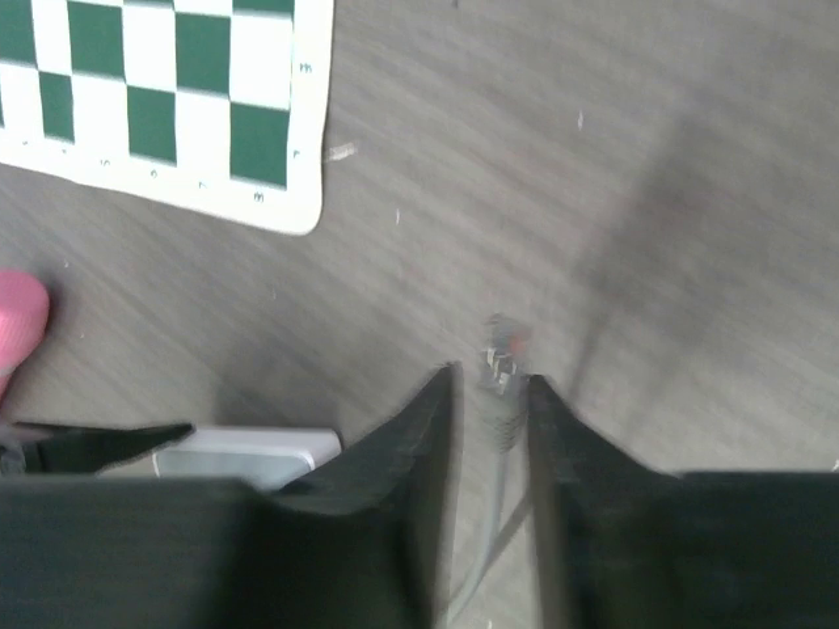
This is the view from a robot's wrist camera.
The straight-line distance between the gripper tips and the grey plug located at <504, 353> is 87 millimeters.
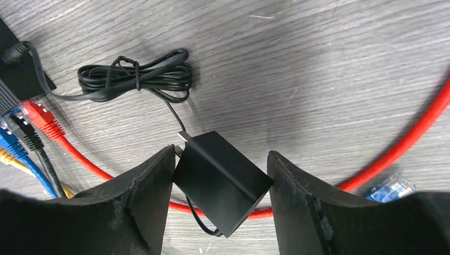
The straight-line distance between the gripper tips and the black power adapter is 35 millimeters.
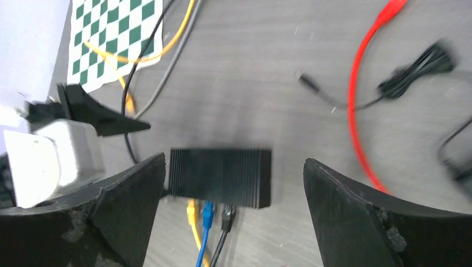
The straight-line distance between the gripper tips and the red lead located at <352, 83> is 158 millimeters.
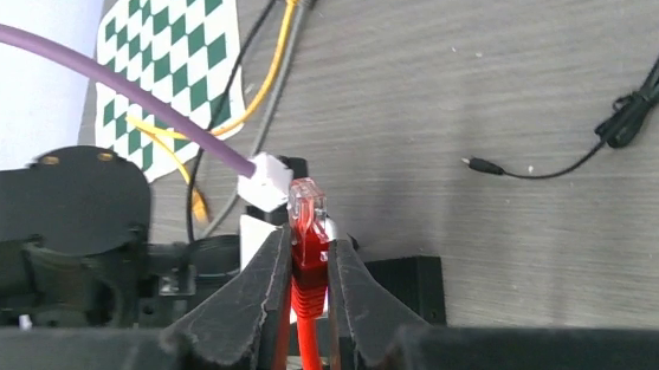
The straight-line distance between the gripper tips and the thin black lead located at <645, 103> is 227 millimeters.
